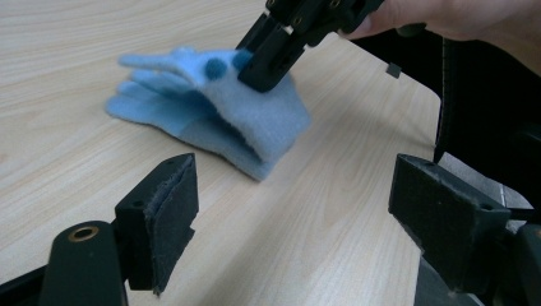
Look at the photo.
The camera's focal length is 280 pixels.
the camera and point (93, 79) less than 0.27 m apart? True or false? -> true
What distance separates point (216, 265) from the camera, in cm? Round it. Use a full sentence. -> The range from the camera to point (216, 265) is 15 cm.
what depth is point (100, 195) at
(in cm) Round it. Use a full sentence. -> The camera sees point (100, 195) at a depth of 15 cm.
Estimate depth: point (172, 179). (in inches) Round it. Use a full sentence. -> Point (172, 179) lies at roughly 3 in from the camera.
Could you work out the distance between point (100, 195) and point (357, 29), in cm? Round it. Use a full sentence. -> The estimated distance from point (357, 29) to point (100, 195) is 17 cm.
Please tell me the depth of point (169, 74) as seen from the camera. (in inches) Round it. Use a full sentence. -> The camera is separated from point (169, 74) by 9 in.
